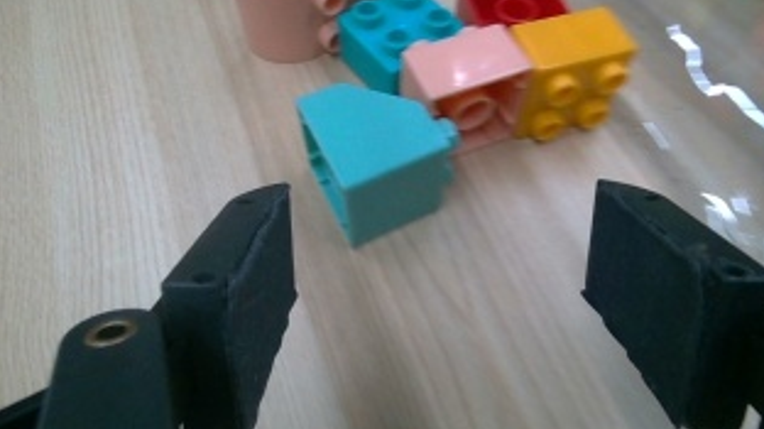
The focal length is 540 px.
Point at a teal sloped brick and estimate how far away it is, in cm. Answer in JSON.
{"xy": [375, 163], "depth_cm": 12.8}
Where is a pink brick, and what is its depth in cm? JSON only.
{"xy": [466, 72], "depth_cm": 14.5}
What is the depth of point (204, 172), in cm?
16.5
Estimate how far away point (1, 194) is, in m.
0.160
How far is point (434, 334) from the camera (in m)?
0.139
